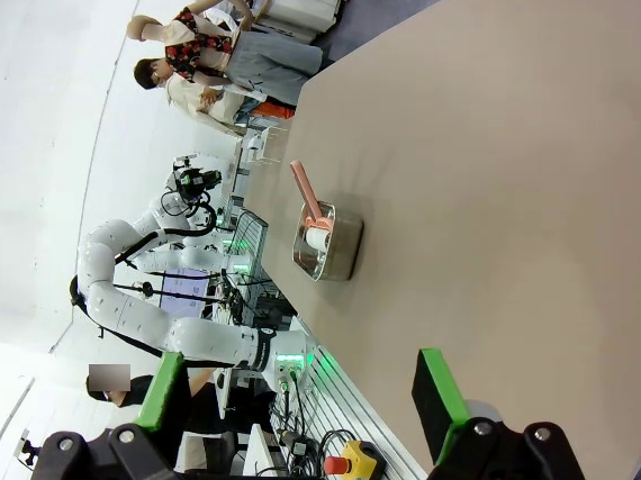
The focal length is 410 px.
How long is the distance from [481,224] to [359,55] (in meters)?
0.570

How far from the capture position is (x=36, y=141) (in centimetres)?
361.6

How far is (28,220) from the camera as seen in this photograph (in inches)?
142.98

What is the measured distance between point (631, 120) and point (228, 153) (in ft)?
15.051

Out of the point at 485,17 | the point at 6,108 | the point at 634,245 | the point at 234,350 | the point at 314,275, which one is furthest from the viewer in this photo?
the point at 6,108

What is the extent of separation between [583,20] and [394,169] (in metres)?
0.352

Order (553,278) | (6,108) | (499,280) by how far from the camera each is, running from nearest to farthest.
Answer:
(553,278) < (499,280) < (6,108)

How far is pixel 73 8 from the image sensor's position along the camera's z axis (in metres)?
3.646

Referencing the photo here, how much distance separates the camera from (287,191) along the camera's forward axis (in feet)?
3.748

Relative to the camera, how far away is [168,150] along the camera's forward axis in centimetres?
427.0

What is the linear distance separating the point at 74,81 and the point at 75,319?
2.653m

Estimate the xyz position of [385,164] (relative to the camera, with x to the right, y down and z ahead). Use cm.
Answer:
(10.1, -11.7, 62.3)

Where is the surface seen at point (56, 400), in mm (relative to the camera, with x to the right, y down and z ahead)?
(-2402, 1451, 2962)

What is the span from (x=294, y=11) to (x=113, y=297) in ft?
14.406

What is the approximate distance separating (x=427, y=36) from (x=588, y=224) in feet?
1.359

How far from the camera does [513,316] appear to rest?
0.336 meters

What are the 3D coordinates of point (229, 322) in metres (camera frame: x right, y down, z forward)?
(-0.559, 0.506, 2.444)

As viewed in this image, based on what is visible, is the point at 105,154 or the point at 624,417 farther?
the point at 105,154

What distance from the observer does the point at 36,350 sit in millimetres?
3633

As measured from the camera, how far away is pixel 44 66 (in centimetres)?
357.6

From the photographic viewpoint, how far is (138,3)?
407.5cm

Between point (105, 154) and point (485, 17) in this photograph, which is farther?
point (105, 154)
